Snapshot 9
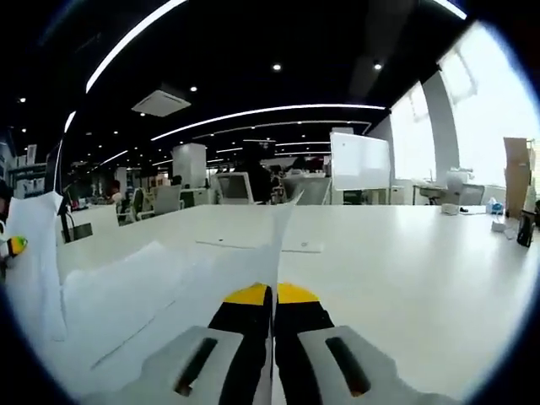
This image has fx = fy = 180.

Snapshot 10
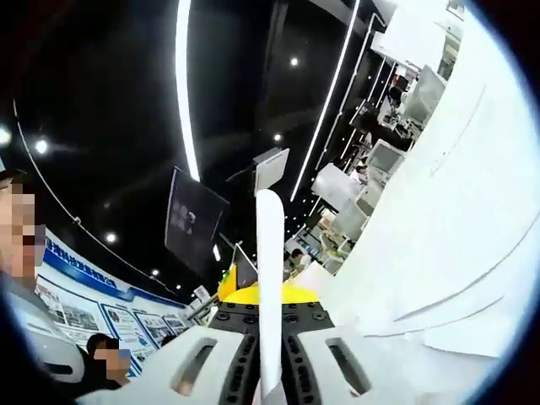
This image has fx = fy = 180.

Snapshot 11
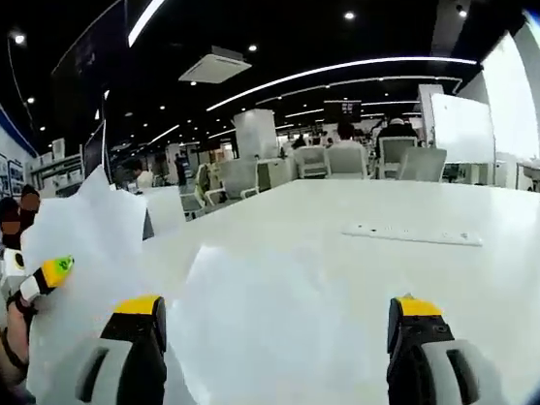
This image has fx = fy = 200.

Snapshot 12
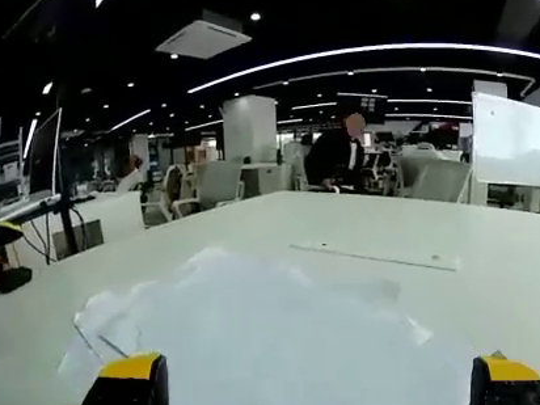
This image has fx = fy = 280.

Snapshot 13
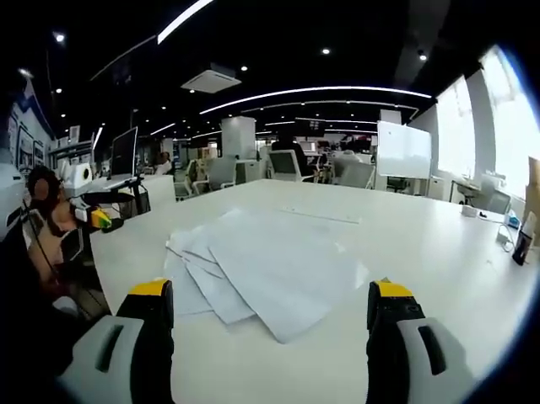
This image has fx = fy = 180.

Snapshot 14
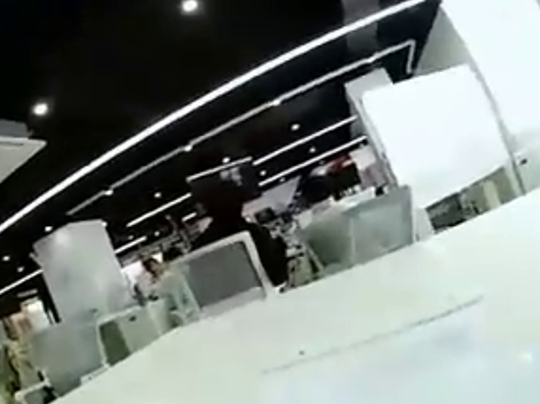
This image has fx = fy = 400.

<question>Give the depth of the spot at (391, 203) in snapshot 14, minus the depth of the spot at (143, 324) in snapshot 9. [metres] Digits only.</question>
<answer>1.07</answer>
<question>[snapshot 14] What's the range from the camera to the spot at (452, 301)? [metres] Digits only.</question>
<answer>0.44</answer>
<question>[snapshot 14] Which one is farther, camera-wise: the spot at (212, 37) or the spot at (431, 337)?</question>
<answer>spot at (212, 37)</answer>
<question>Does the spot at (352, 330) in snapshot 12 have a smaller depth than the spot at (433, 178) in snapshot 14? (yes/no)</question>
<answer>Yes</answer>
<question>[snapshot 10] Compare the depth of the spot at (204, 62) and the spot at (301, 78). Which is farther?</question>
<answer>spot at (301, 78)</answer>
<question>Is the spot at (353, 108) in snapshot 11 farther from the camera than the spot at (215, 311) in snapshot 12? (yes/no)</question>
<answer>Yes</answer>
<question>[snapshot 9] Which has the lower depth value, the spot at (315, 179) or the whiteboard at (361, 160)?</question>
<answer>spot at (315, 179)</answer>
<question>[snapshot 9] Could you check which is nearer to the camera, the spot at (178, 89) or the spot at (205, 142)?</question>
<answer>spot at (178, 89)</answer>
